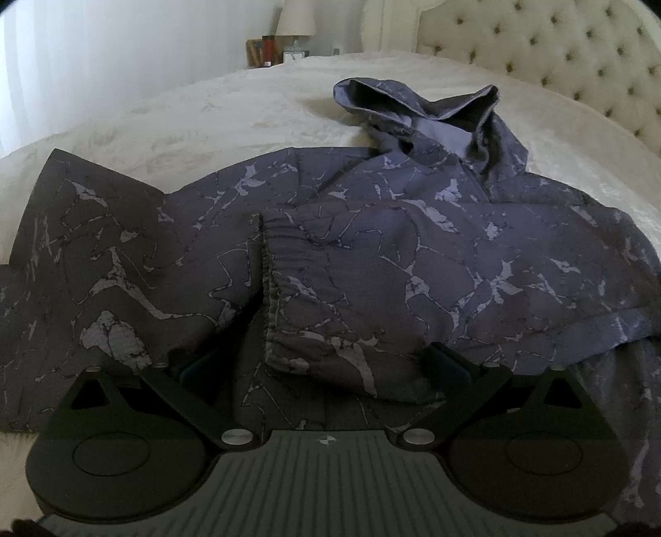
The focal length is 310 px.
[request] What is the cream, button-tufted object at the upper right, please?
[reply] It is a padded headboard.
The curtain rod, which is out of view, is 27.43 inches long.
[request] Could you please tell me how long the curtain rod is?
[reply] The curtain rod is 27.43 inches long.
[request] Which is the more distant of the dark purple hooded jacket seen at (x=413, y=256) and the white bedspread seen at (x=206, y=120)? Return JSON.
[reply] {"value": "white bedspread"}
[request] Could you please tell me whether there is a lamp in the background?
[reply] Yes, there is.
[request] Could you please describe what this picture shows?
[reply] A dark, patterned garment with sleeves folded over its front lies on a bed, with a black gripper in the foreground.
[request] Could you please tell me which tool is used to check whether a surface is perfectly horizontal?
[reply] A spirit level
